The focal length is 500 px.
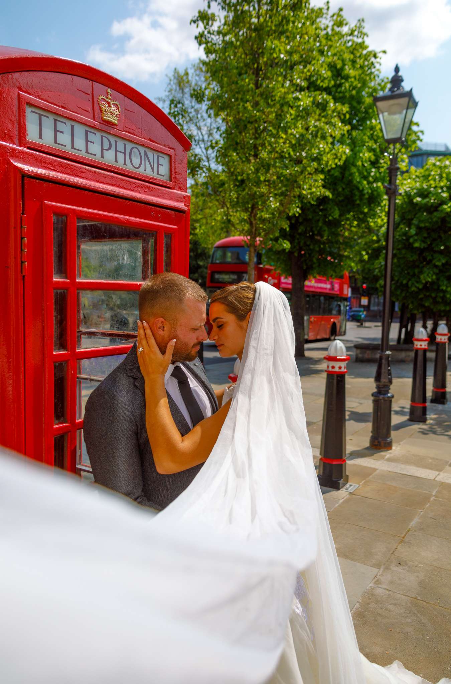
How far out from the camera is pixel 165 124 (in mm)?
2631

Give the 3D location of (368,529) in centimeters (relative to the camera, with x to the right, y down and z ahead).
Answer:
(118, 154, 411)

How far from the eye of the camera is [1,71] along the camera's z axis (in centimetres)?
182

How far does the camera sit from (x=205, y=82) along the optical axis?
12.8 metres

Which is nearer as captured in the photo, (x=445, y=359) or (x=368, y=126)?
(x=445, y=359)

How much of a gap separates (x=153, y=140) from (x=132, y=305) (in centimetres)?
85

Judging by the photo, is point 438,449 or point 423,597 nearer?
point 423,597

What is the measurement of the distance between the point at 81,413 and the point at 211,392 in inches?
24.1

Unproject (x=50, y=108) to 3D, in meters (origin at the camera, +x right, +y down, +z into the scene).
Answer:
(-0.70, -0.93, 2.01)

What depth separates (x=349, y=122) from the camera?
44.8 feet

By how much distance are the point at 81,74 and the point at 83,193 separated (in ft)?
1.64

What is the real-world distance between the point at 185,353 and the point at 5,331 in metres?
0.69

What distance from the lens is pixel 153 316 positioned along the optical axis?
77.3 inches

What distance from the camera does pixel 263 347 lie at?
2002mm

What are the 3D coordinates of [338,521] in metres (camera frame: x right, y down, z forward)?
(0.96, 1.52, 4.26)

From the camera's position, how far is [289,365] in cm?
202

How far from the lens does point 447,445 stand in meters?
6.60

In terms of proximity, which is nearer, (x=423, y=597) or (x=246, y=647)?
(x=246, y=647)

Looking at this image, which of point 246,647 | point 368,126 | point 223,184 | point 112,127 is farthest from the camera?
point 368,126

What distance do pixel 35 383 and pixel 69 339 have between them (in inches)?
10.1

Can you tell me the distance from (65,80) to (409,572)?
358 cm

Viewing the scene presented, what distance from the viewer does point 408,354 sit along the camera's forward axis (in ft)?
49.7

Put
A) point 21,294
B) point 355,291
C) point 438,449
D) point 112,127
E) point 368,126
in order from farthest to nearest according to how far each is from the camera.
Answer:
point 355,291 > point 368,126 > point 438,449 > point 112,127 > point 21,294
